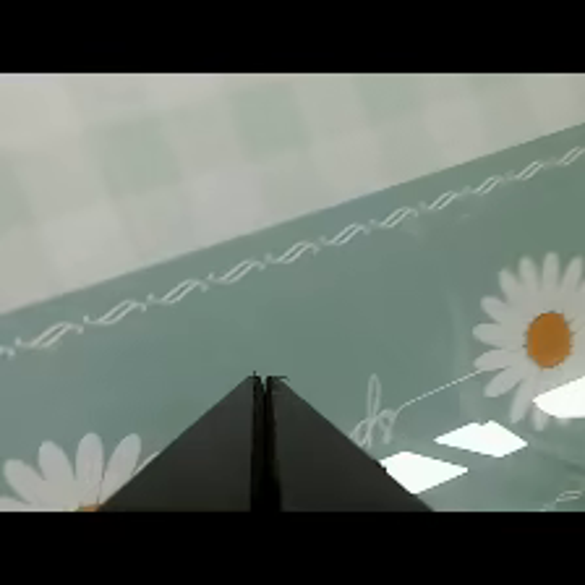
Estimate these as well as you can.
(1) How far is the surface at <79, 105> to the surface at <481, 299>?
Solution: Around 0.263 meters
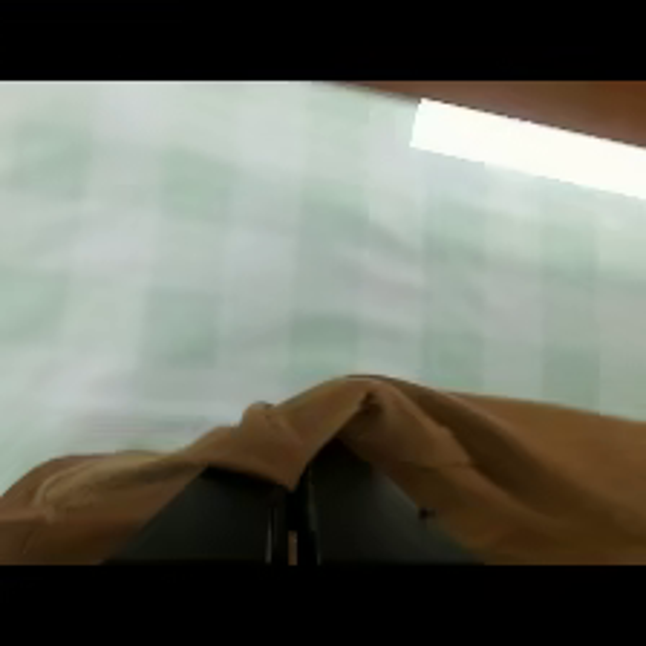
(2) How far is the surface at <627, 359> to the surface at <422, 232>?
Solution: Around 0.151 meters
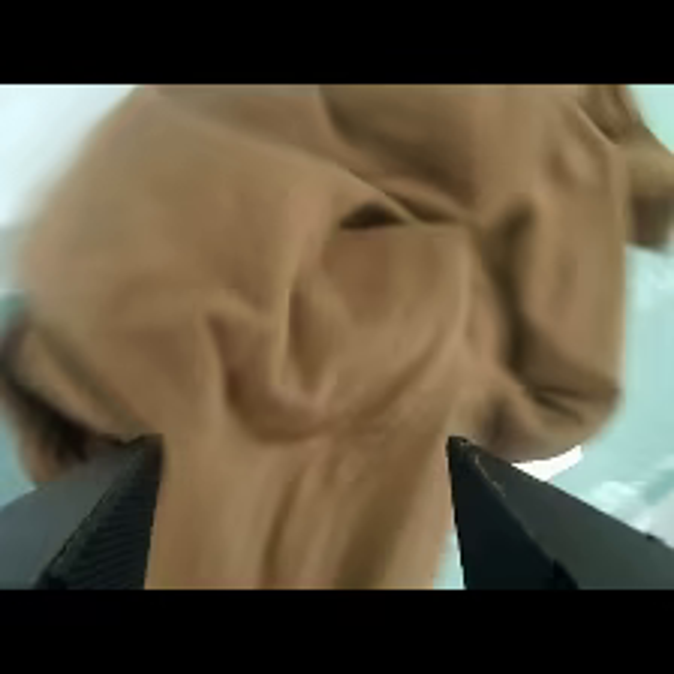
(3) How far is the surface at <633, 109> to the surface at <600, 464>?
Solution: Around 0.198 meters
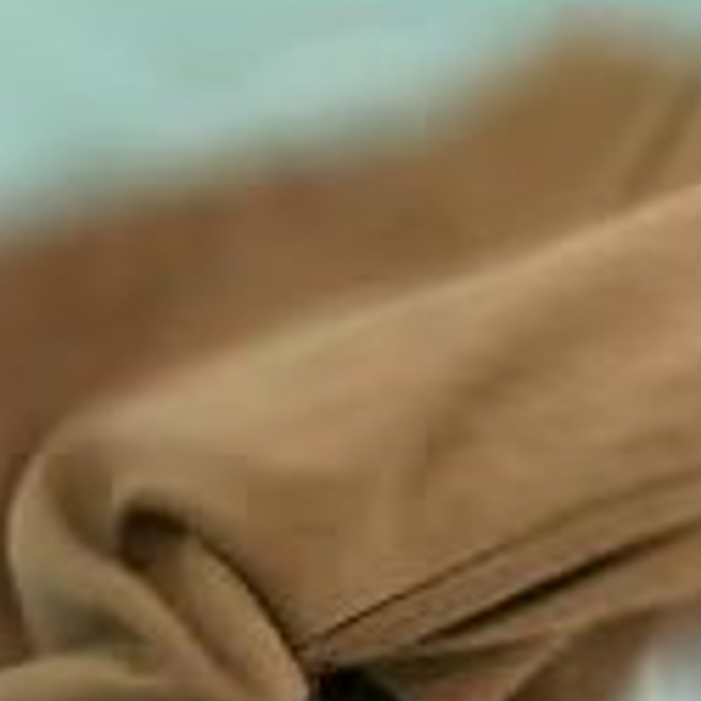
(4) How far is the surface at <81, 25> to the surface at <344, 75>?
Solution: Around 0.076 meters
